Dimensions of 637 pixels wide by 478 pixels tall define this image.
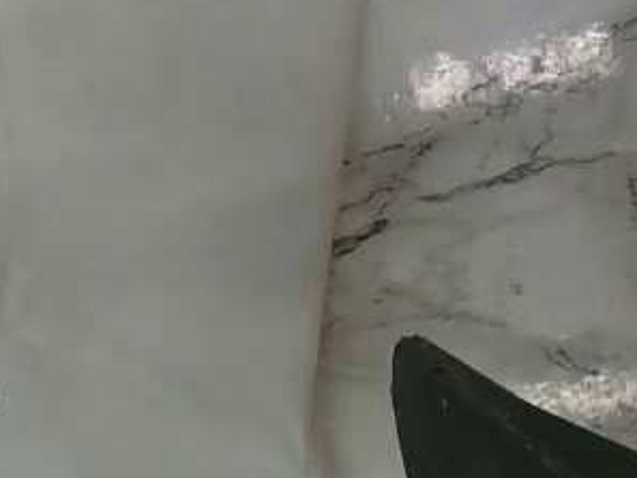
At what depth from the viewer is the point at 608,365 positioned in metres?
0.230

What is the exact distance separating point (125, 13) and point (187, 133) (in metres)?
0.035

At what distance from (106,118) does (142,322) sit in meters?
0.056

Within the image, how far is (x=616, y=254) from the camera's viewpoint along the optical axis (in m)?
0.225

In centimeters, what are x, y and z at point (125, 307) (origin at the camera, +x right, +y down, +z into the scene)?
(-5.3, 1.9, 22.6)

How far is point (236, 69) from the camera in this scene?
0.214 meters

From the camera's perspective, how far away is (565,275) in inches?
8.90

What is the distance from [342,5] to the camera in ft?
0.694

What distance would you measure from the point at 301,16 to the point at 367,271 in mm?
68

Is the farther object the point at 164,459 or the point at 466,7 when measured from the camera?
the point at 164,459

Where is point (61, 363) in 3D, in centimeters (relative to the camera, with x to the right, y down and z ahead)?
(-7.3, 3.5, 23.2)

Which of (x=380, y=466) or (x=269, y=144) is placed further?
(x=380, y=466)

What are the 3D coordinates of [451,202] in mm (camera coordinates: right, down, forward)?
(34, -9, 224)

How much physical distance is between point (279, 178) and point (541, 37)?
0.238ft

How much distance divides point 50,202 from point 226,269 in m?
0.051

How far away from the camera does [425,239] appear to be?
226mm

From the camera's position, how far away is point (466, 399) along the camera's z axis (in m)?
0.112

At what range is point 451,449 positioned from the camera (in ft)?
0.378

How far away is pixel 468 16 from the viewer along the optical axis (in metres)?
0.215

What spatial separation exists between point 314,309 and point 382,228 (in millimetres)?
28
